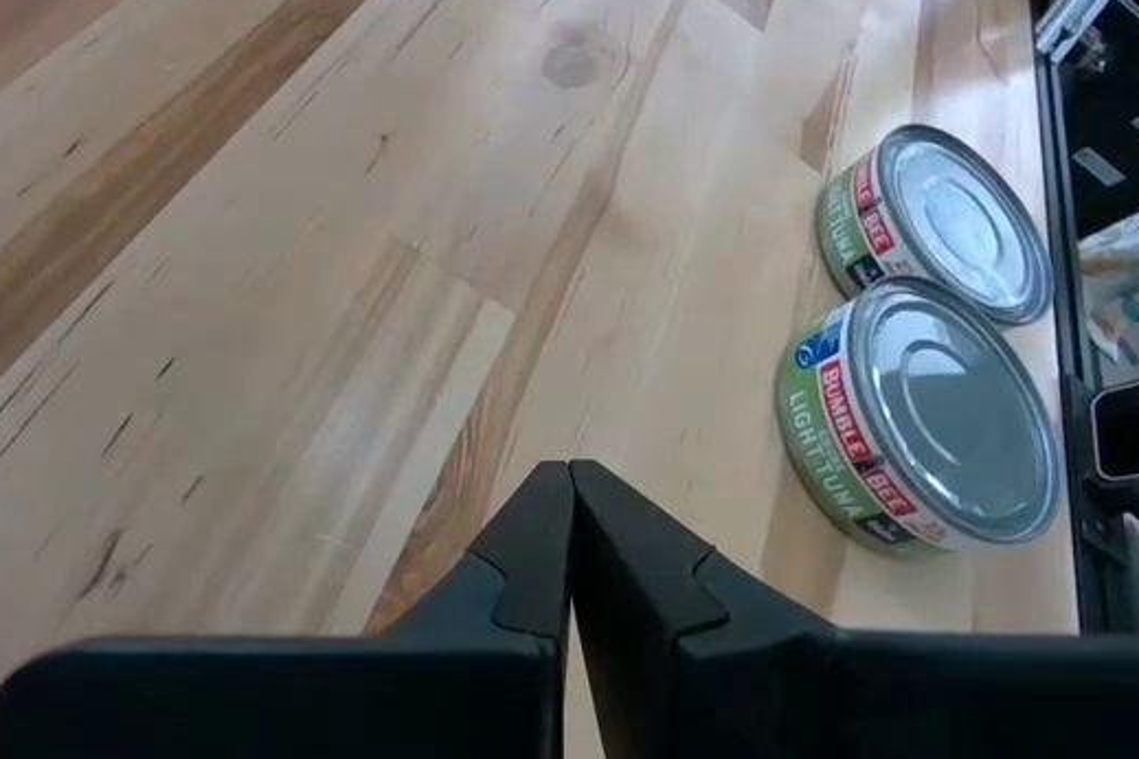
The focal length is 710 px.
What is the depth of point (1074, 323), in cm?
31.7
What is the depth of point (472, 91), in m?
0.217
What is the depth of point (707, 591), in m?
0.065
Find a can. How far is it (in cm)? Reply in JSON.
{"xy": [911, 409], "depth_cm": 19.1}
